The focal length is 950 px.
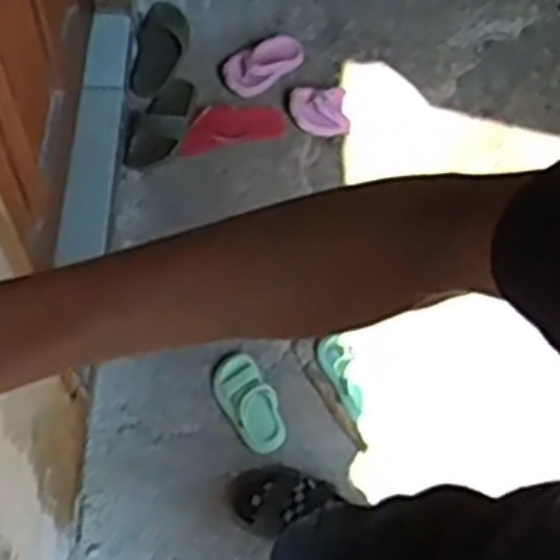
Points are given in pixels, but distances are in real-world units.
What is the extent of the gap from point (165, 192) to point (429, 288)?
1318 mm

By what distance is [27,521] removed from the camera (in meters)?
1.187

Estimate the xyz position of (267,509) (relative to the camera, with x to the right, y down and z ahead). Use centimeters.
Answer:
(-2.1, 36.8, 157.0)

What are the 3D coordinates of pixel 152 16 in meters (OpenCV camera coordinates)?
(-0.268, -0.556, 1.967)

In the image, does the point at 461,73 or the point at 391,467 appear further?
the point at 461,73

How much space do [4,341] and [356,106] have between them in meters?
1.591

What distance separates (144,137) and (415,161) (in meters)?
0.556

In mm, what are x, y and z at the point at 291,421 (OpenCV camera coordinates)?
(19, 237, 1634)

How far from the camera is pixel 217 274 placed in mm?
458

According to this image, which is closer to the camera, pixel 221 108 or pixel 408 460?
pixel 408 460

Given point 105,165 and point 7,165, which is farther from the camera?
point 105,165

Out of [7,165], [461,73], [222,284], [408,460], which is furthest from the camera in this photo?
[461,73]

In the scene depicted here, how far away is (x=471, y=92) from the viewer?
2070 millimetres

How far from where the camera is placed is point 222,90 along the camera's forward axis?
190.4cm

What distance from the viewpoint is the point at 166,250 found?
455mm

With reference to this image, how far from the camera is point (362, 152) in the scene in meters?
1.931

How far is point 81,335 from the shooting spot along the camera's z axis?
1.372 ft

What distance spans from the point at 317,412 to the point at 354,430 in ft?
0.232

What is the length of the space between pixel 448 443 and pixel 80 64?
0.970 metres

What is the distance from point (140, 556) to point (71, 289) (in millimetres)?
1195

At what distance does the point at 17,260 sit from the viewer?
1.003m

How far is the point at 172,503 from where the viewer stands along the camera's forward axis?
156.9cm

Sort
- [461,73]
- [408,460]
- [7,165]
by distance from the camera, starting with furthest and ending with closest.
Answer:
[461,73]
[408,460]
[7,165]
